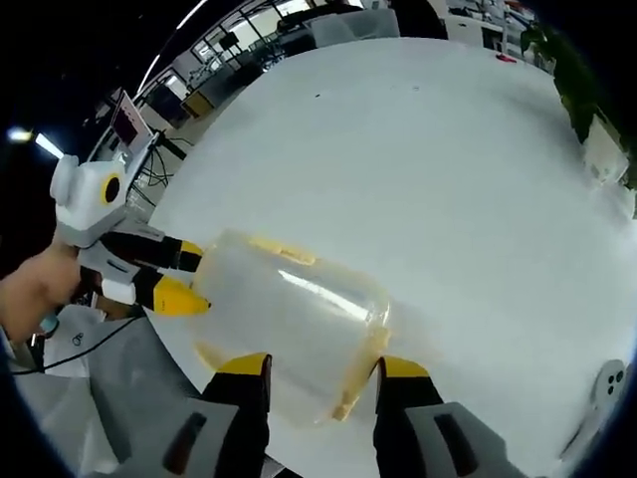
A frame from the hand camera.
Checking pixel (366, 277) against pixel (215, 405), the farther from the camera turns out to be pixel (366, 277).
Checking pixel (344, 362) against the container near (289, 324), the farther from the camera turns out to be the container near (289, 324).
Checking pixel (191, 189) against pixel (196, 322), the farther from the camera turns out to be pixel (191, 189).
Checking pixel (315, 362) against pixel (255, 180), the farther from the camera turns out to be pixel (255, 180).
